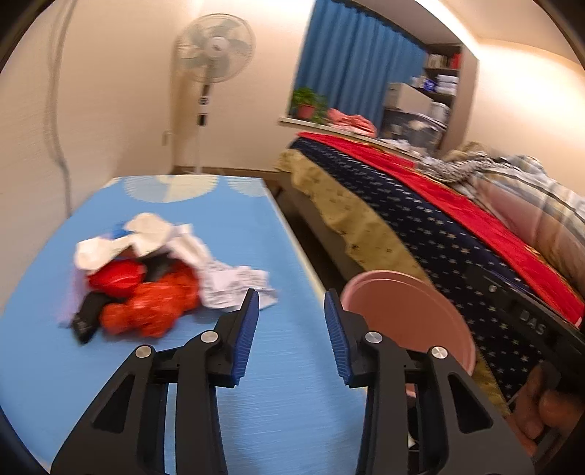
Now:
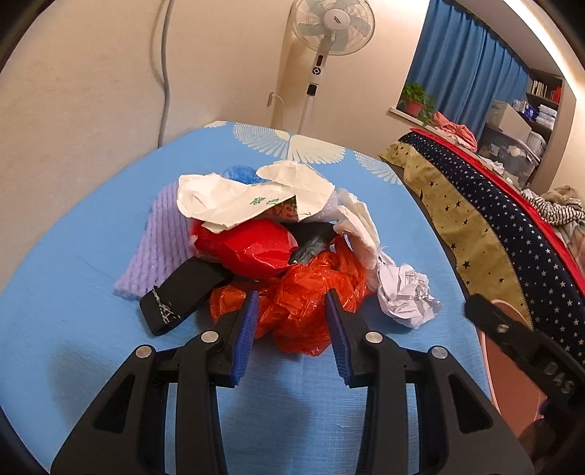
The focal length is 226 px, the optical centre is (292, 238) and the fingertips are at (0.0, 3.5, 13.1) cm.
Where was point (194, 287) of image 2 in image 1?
[94, 309]
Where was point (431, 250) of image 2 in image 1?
[279, 247]
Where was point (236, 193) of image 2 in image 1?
[106, 247]
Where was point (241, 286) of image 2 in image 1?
[116, 303]
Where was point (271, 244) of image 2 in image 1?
[124, 274]
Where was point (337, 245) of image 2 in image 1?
[178, 265]
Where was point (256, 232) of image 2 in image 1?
[115, 269]
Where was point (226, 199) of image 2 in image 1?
[101, 252]
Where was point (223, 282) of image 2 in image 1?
[107, 303]
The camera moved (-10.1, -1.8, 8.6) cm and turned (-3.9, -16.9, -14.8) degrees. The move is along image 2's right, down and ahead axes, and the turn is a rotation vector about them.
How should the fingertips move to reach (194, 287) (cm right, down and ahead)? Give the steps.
In image 1: (94, 309)
Lens distortion: large, but it mostly cancels out here
With the camera's turn undone = (94, 309) rotated by (3.9, 16.9, 14.8) degrees = (184, 246)
Shift in y = 246 − 287 = -41 px
Pixels from centre = 246 − 238 = 8 px
Depth = (focal length × move down − pixels from centre × move ahead) ÷ shift = (226 × (-1.8) − 8 × 8.6) ÷ (-41) = (-406.8 − 68.8) ÷ (-41) = -475.6 ÷ (-41) = 11.6 cm
Right of the camera ≈ -5.5 cm
Down from the camera ≈ 2.7 cm
From the fingertips = (right, down, depth) − fingertips = (-5.5, 2.7, 11.6) − (0.0, 3.5, 13.1) = (-5.5, -0.8, -1.5) cm
If I closed now, would that point be between the fingertips? no
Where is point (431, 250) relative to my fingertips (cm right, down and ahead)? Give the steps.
In image 1: (279, 247)
Lens distortion: too large to triangulate
Depth by eye ≈ 26.2 cm
Right of the camera ≈ 18.6 cm
Down from the camera ≈ 1.6 cm
From the fingertips = (right, down, depth) − fingertips = (18.6, 1.6, 26.2) − (0.0, 3.5, 13.1) = (18.6, -1.9, 13.1) cm
If I closed now, would that point be between the fingertips? no
